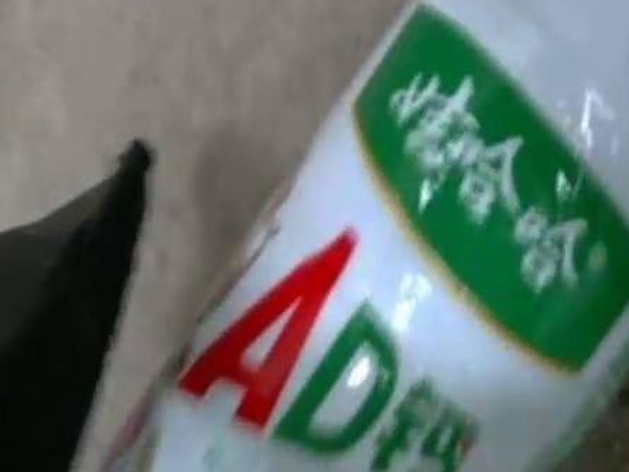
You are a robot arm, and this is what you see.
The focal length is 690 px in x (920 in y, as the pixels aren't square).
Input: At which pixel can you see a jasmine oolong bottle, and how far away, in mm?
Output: Not in the image.
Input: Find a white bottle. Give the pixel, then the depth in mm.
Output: (492, 226), 89 millimetres
